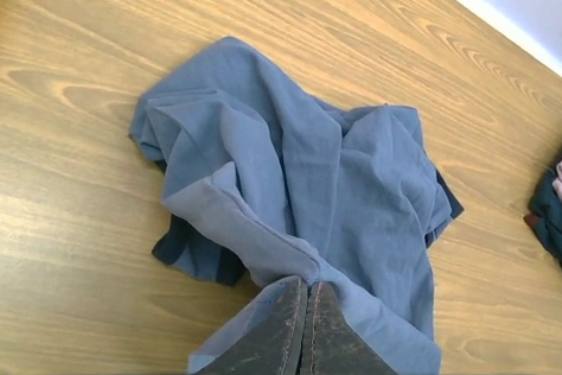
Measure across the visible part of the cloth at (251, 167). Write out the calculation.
Real span ≈ 29.6 cm
Opposite edges: (135, 112), (426, 250)
Span in the image = √((426 − 135)² + (250 − 112)²) = 322 px
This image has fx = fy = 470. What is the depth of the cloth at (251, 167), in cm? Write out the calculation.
Depth = focal length × real span ÷ span in the image = 470 × 29.6 ÷ 322 = 43.2 cm
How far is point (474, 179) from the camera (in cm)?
60.1
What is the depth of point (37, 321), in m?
0.335
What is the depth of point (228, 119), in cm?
37.5
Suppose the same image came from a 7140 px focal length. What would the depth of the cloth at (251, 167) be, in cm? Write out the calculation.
Depth = focal length × real span ÷ span in the image = 7140 × 29.6 ÷ 322 = 656.3 cm
